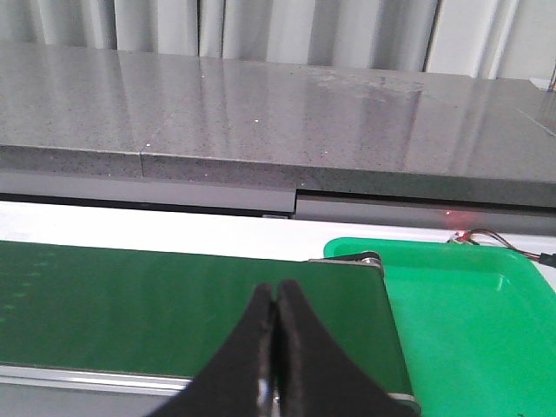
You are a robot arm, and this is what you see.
Length of the straight line joining the spot at pixel (536,298) and the spot at pixel (83,301)? In centimeters, please.
48.7 cm
The spot at pixel (275,188) is less than 39 cm from camera, true?
no
please estimate depth for the spot at pixel (185,177)
In centimeters, please.
61.6 cm
How far is the spot at pixel (479,281) located from the spot at pixel (180,45)? In centimeters, please.
91.3 cm
Find the depth of the spot at pixel (83,301). In centimeters, please.
38.3 cm
